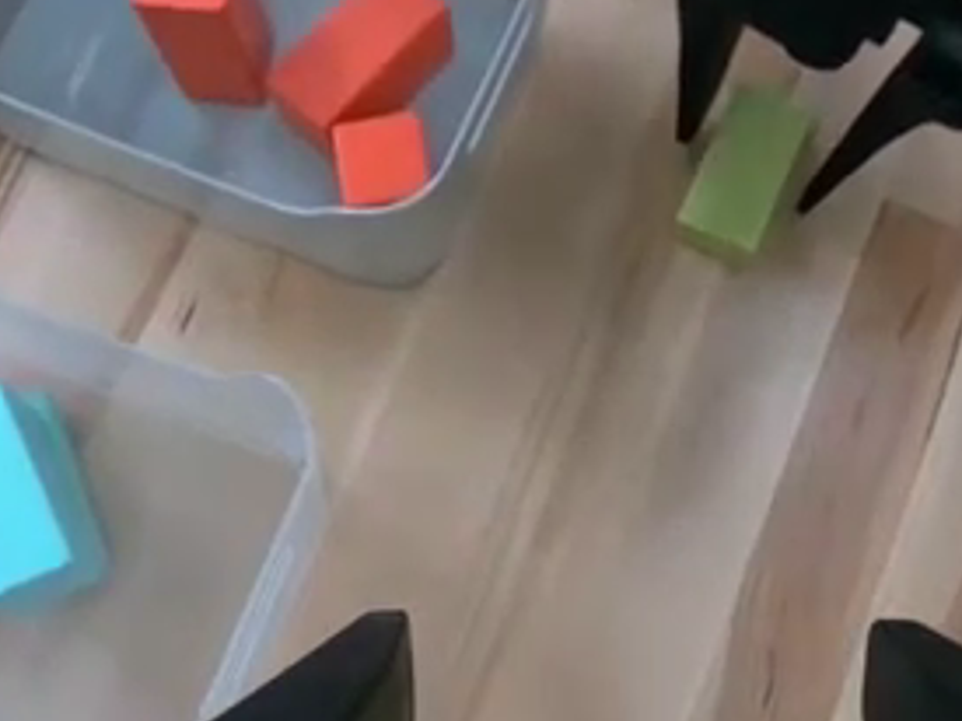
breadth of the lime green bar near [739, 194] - 3.2 centimetres.
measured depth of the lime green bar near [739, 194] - 39.1 centimetres.
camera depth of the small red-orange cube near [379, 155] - 36.9 centimetres.
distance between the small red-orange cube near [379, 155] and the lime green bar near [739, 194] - 12.3 centimetres.
